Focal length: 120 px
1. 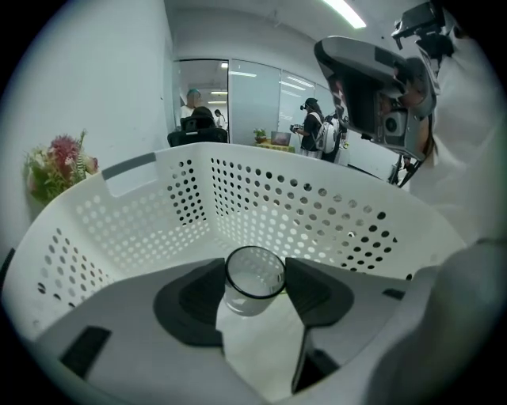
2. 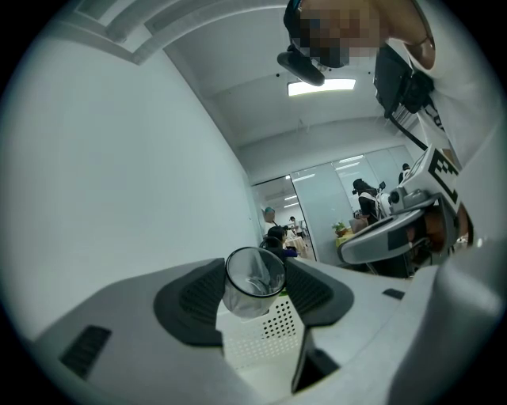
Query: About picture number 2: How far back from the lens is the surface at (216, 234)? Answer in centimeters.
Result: The depth is 73 cm.
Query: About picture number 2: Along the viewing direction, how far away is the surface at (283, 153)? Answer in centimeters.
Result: Estimated at 261 cm.
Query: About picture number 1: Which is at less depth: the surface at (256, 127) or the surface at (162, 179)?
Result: The surface at (162, 179) sits closer.
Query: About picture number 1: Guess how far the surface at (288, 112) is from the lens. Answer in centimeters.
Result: Looks like 228 cm.
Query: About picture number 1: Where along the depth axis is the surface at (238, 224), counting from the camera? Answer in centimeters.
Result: About 22 cm from the camera.
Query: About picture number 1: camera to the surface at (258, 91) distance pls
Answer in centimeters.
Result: Close to 181 cm.
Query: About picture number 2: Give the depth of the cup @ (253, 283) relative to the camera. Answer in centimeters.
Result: It's about 9 cm away.
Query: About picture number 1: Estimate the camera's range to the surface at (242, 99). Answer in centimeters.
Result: 182 cm.
